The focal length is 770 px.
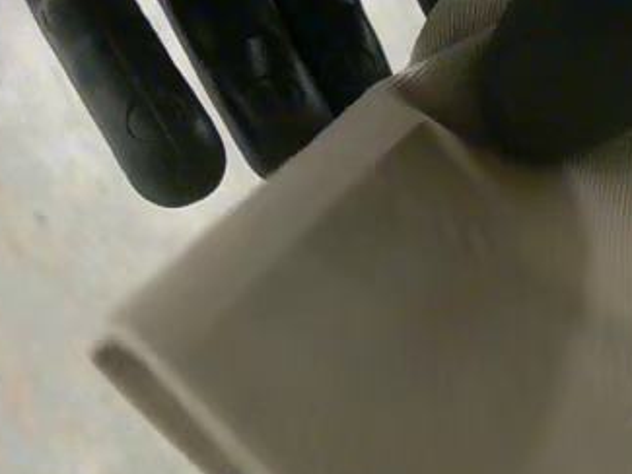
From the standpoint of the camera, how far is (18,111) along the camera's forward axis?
0.824m

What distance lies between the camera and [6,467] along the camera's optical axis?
73.0 cm

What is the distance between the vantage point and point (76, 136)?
2.693ft

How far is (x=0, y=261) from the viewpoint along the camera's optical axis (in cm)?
78.0

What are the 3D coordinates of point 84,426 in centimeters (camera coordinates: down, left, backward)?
(17.7, 21.5, -74.4)

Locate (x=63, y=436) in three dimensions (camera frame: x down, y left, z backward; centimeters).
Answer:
(18.4, 23.3, -74.1)

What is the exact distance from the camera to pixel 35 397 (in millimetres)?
748

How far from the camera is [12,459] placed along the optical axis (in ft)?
2.402

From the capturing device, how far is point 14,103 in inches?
32.54

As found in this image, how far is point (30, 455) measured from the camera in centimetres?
73.4

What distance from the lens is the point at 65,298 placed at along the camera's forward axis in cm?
77.5
